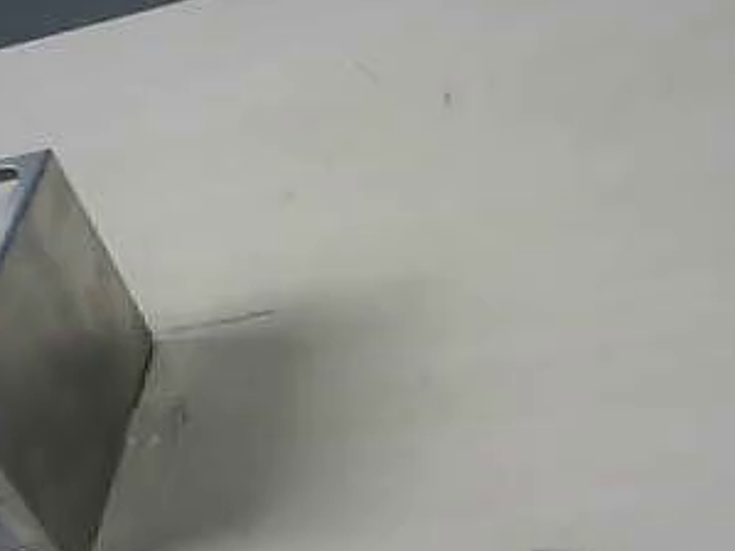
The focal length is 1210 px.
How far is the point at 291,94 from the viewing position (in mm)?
560

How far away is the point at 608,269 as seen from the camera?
0.40m

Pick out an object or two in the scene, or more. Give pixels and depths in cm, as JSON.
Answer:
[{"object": "rack", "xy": [30, 372], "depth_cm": 35.3}]

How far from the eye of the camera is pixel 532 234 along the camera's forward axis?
1.400ft

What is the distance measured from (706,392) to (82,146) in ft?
1.12

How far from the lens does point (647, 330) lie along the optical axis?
0.37 m

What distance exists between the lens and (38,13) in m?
0.88

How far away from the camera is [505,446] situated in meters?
0.35

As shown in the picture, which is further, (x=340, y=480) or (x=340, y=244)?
(x=340, y=244)

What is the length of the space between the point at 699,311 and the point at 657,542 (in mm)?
89

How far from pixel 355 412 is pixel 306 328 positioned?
2.01 inches

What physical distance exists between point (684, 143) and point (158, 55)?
0.30m

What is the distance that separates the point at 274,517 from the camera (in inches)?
14.04

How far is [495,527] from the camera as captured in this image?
1.084ft

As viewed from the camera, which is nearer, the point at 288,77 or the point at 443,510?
the point at 443,510

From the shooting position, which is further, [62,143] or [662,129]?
[62,143]

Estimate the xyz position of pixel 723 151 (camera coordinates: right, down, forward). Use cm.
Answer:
(12.5, -4.4, 43.1)

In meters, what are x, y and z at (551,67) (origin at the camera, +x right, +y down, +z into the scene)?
(0.077, -0.087, 0.510)
